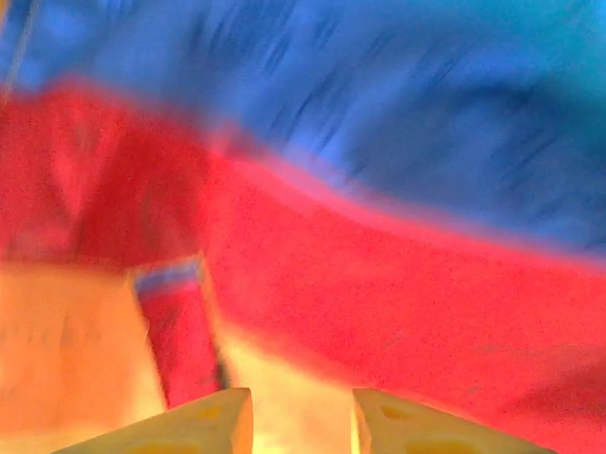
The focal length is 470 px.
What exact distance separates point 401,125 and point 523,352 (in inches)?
2.77

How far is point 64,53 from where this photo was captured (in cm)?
14.0

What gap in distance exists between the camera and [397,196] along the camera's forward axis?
128 millimetres

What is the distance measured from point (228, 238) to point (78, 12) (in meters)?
0.081

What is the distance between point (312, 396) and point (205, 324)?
4.1cm

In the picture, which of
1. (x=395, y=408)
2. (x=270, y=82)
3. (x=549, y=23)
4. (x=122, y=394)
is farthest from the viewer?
(x=122, y=394)

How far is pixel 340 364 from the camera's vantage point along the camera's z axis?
0.142 m

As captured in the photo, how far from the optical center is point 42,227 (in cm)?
13.6

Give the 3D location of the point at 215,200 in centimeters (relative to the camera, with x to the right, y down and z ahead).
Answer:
(-2.7, -0.8, 14.3)

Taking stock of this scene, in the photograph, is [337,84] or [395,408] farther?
[337,84]

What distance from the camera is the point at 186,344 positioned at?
15.3 centimetres

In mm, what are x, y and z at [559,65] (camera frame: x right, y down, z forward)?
(62, -39, 113)

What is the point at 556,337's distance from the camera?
0.406 feet

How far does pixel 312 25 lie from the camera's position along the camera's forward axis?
125 millimetres

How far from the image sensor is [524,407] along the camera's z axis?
0.419 ft

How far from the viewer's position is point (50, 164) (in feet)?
0.444

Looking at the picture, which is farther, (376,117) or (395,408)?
(376,117)

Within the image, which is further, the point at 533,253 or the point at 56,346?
the point at 56,346

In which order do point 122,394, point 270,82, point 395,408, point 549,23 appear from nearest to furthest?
1. point 395,408
2. point 549,23
3. point 270,82
4. point 122,394

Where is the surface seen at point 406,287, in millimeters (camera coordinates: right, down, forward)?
(30, 17, 134)

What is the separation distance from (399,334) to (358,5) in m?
0.091

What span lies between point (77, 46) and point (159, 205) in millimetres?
53
